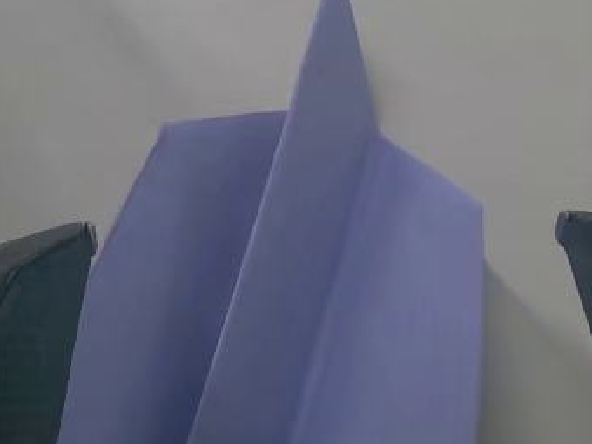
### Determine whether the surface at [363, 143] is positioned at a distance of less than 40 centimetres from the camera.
yes

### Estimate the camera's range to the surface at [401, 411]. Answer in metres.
0.125 metres from the camera.

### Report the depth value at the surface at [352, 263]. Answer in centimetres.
The depth is 14.1 centimetres.

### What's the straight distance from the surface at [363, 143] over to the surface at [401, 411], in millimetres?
~57 millimetres

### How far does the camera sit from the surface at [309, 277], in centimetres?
The depth is 12.8 centimetres.

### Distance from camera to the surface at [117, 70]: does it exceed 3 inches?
yes

